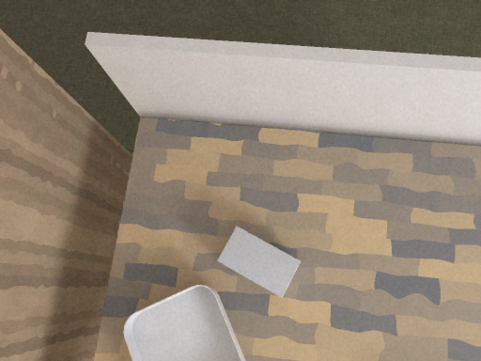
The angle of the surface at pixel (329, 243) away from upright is 90°.
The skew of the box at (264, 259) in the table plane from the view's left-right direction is 29°.
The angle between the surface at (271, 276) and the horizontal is 0°.
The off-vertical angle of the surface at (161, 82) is 0°.
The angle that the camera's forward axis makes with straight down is 15°.
